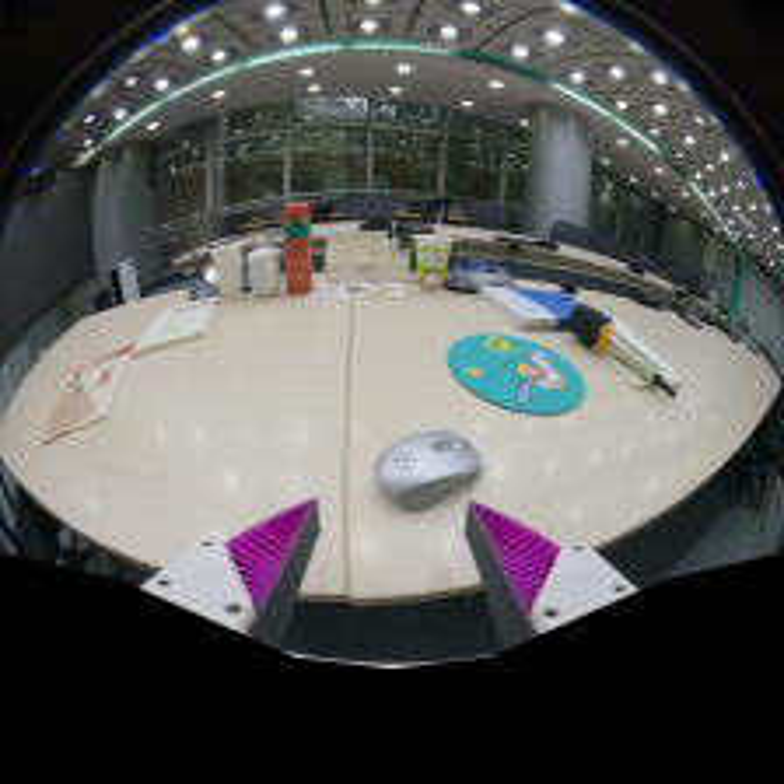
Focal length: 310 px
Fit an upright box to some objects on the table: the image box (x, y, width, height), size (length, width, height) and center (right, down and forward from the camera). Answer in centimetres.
- silver computer mouse: [374, 430, 109, 81], [8.7, 5.6, 3.2], [3.2, 6.9, 25.9] cm

